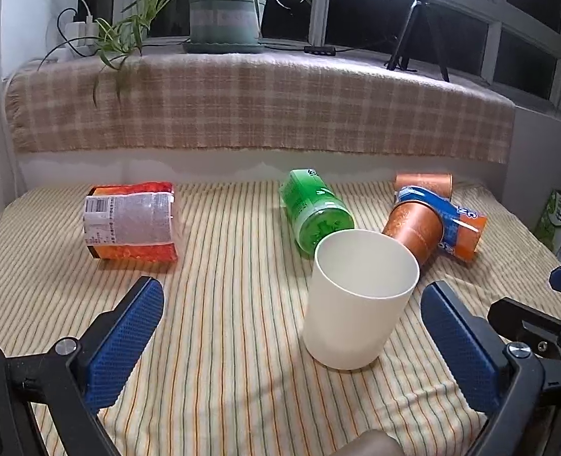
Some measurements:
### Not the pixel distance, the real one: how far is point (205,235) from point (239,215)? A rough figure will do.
About 6 cm.

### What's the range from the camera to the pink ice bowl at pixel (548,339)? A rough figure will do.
No pink ice bowl in view, so I can't say.

